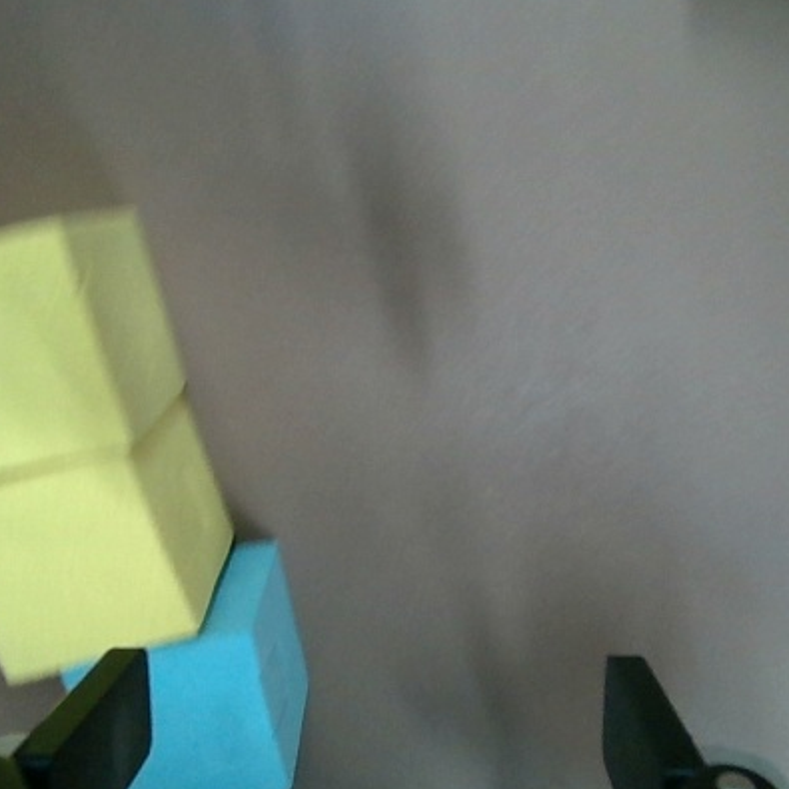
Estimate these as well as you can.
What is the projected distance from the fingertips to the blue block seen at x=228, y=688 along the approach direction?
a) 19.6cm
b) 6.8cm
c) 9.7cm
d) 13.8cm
b)
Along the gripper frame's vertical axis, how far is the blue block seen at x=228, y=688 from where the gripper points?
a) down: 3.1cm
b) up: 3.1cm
a)
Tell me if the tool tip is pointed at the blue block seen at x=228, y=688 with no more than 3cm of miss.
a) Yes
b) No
b)
